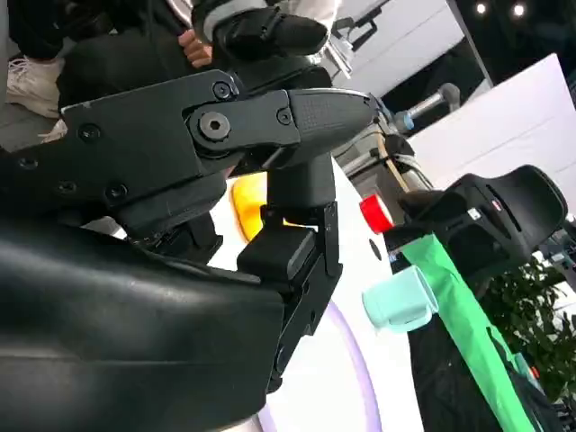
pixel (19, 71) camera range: 81.1 centimetres.
